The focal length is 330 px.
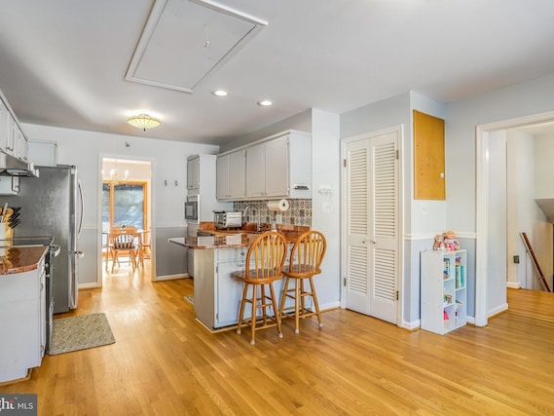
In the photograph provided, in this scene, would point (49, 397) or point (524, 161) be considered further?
point (524, 161)

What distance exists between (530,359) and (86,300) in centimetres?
487

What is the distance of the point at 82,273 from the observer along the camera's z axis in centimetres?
511

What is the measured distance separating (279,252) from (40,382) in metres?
2.03

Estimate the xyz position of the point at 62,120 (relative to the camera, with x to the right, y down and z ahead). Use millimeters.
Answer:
(-2877, -1178, 4527)

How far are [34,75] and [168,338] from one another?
2.65m

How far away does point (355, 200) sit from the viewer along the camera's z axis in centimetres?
392

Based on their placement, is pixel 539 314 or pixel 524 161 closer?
pixel 539 314

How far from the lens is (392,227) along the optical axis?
3505 millimetres

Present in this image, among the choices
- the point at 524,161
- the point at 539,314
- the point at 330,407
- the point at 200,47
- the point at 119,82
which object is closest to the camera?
the point at 330,407

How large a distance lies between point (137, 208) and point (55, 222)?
5112 millimetres

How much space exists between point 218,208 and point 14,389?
3784 millimetres

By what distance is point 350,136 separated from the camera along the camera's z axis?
3.96 m

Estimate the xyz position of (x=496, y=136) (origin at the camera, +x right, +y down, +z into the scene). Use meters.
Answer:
(2.43, -0.79, 3.67)

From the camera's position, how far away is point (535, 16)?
6.63 ft

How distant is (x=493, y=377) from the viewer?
2378 mm

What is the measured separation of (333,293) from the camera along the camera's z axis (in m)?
4.04

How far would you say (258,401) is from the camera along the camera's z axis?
2094 millimetres

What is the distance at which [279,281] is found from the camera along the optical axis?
3.69 m

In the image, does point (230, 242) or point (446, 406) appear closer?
point (446, 406)

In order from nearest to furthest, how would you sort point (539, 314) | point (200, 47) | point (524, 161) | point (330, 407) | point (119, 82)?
point (330, 407) < point (200, 47) < point (119, 82) < point (539, 314) < point (524, 161)

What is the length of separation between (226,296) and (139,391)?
118 centimetres

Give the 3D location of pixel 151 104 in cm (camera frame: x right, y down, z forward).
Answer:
(-143, -118, 383)
